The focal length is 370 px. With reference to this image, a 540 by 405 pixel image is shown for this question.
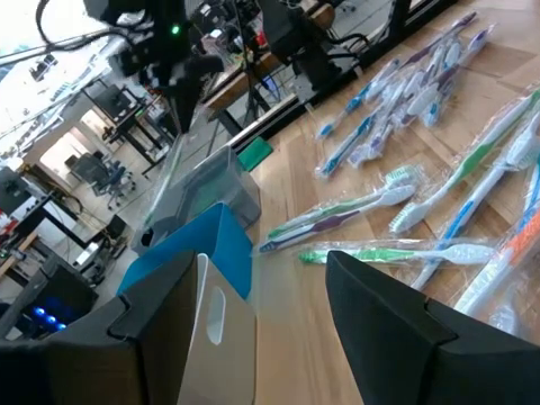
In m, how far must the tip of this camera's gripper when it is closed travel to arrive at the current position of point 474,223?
0.209

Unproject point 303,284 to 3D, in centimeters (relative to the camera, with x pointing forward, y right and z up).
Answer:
(32.7, 2.9, -7.2)

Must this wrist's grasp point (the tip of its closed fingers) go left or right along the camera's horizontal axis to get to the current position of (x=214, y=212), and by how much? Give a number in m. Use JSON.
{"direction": "left", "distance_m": 0.069}

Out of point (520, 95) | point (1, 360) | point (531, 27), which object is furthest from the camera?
point (531, 27)

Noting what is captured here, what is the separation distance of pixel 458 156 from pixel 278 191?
22.0 cm

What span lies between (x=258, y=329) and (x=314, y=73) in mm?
515

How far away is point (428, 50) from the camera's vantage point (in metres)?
0.496

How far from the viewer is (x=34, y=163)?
357.0cm

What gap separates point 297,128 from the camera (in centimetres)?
59.3

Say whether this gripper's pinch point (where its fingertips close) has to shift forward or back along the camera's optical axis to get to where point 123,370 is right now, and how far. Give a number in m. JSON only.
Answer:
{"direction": "back", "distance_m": 0.059}

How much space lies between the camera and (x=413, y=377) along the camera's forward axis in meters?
0.067

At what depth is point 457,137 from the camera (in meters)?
0.336

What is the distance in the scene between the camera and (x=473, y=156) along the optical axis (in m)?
0.303

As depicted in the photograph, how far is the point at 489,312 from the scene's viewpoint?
21.4 centimetres

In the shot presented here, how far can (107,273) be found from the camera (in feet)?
10.557

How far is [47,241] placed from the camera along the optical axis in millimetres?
3322

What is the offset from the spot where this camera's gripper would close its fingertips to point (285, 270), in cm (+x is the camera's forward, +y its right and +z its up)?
(24.6, 1.4, -4.6)

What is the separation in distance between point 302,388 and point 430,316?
21.1 cm

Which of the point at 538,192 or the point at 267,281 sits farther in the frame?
the point at 267,281

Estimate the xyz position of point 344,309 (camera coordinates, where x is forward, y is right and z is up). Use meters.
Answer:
(0.094, 0.019, -0.027)

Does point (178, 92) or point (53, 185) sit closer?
point (178, 92)

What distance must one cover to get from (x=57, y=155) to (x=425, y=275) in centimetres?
422.9

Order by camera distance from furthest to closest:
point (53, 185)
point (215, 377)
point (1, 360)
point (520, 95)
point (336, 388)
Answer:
1. point (53, 185)
2. point (520, 95)
3. point (215, 377)
4. point (336, 388)
5. point (1, 360)

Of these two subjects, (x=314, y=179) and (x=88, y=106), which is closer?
(x=314, y=179)

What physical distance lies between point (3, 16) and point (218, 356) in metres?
4.540

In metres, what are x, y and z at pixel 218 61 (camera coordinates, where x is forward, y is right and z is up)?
(0.462, -0.066, 0.180)

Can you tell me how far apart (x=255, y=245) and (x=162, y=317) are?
358 millimetres
